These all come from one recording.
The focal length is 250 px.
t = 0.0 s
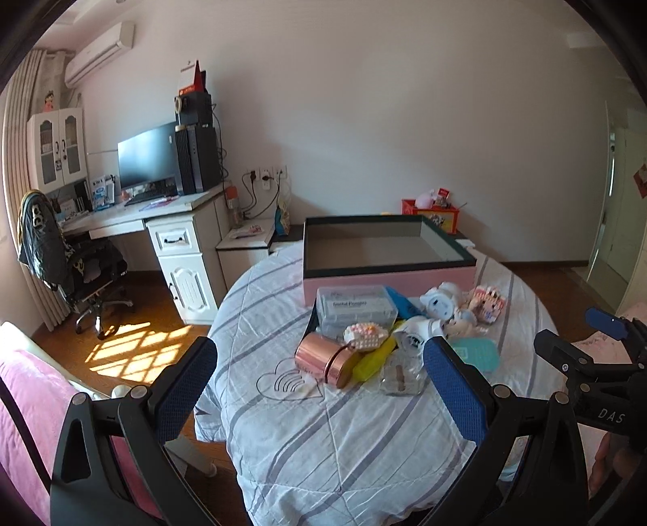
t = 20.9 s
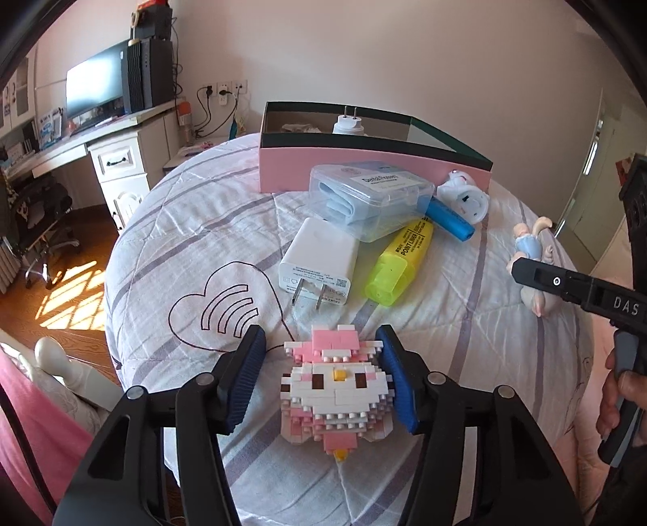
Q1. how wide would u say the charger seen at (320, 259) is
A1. Around 3.8 centimeters.

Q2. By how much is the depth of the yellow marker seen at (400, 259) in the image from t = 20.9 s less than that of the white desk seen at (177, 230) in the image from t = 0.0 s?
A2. 90.8 centimeters.

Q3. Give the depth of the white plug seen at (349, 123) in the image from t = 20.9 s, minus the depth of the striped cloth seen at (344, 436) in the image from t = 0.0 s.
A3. 8.9 centimeters.

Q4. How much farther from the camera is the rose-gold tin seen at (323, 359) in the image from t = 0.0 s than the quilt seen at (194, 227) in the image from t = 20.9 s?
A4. 5.3 centimeters.

